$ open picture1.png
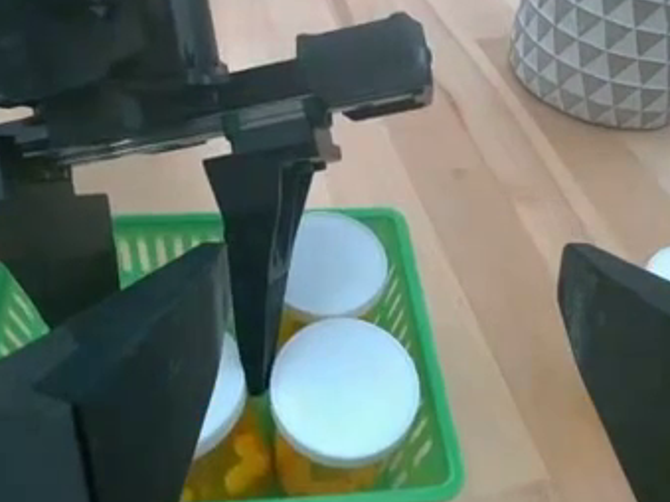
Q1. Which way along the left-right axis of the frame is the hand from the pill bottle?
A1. right

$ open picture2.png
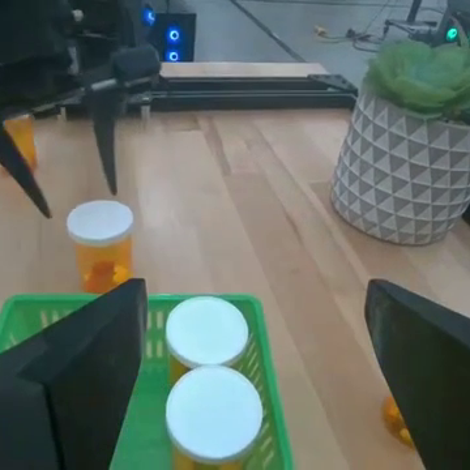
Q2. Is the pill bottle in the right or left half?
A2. left

